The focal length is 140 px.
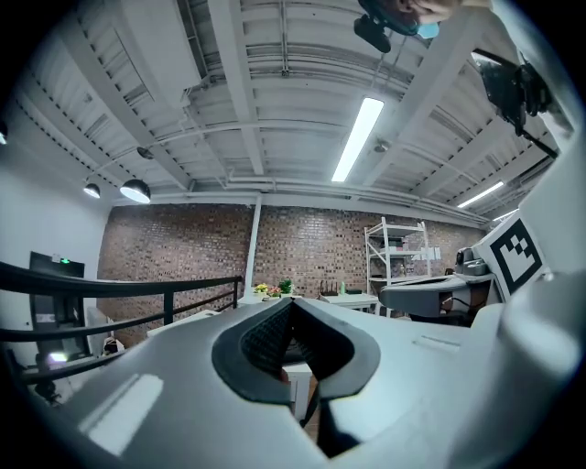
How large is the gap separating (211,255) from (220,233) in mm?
455

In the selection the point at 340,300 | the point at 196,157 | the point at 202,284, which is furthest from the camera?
the point at 196,157

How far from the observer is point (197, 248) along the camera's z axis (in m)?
2.39

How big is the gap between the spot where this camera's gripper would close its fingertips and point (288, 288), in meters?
1.64

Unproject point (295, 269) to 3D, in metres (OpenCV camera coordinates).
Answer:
(0.041, 0.668, 2.356)

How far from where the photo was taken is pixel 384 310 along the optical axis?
211.3 centimetres

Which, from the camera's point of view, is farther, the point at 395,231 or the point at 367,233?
the point at 367,233

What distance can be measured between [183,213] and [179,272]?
1260 millimetres

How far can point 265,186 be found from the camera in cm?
236.6

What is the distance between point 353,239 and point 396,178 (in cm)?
160.5

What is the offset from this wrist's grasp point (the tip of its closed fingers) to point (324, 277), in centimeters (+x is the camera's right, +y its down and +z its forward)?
(54.8, 74.9, 221.7)

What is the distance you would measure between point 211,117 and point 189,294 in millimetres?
2975

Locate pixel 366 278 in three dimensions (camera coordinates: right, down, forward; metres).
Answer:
(1.376, 0.869, 2.329)

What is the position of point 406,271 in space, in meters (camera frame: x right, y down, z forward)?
(1.852, 0.658, 1.846)

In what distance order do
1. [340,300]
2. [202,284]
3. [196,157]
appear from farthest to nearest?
[196,157], [340,300], [202,284]

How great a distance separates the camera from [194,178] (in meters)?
2.67

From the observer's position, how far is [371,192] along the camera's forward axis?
93.49 inches

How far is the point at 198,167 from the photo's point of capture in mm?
2337

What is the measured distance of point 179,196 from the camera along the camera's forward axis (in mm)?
2641

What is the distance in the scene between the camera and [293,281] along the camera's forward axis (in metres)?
2.30

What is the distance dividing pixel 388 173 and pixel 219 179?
319.9 cm

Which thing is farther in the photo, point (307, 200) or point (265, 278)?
point (307, 200)

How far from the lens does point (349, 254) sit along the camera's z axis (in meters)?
2.45

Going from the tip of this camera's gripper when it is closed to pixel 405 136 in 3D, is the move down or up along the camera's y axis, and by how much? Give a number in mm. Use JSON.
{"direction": "up", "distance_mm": 1220}

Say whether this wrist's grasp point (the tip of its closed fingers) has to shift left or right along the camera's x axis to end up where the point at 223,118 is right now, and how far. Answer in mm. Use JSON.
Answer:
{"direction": "left", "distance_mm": 933}

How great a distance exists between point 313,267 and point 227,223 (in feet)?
6.01

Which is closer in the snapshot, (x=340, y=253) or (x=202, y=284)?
(x=202, y=284)
